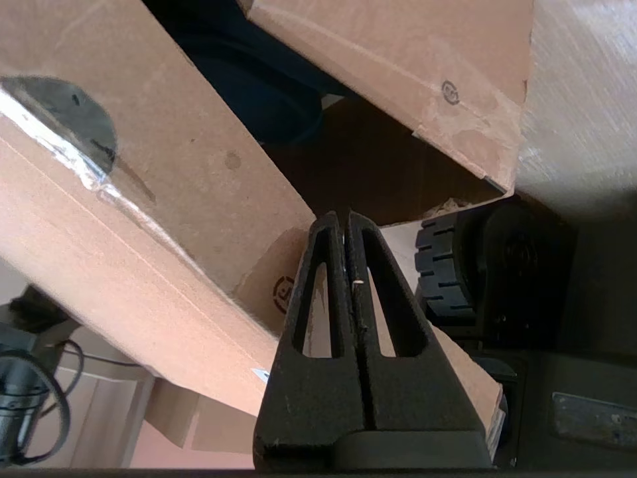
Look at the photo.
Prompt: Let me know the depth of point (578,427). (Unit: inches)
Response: Point (578,427) sits about 10.8 in away.

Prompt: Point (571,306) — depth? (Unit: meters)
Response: Depth: 0.399 m.

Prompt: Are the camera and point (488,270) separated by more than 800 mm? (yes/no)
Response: No

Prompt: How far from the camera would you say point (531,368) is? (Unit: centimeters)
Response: Looks like 30.0 cm.

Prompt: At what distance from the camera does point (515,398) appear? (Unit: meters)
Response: Depth: 0.299 m.

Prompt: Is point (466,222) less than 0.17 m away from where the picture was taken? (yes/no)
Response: No

